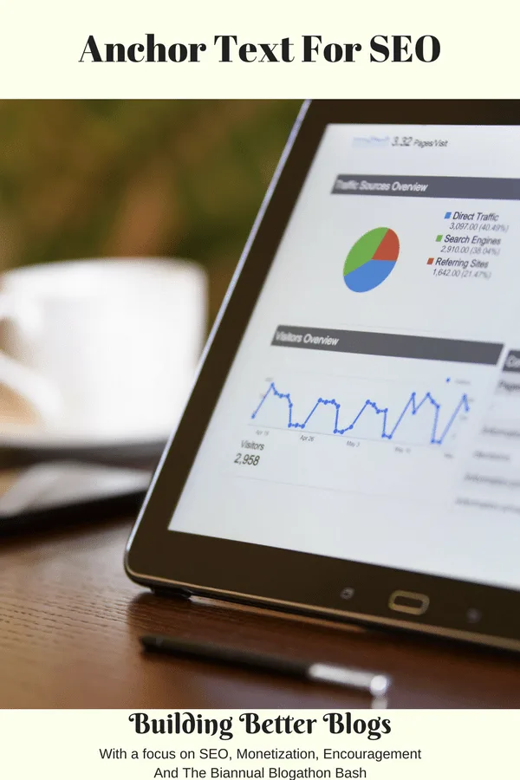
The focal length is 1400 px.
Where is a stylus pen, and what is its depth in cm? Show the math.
Pixel: (270, 664)
Endpoints: (140, 640), (388, 685)
Apparent size = sqrt((388 - 140)**2 + (685 - 640)**2) = 252 px
Physical size ~ 10.5 cm
Distance from the camera = focal length * physical size / apparent size = 1400 * 10.5 / 252 = 58.3 cm
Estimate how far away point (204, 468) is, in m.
0.674
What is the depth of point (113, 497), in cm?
84.4
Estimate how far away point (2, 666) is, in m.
0.595
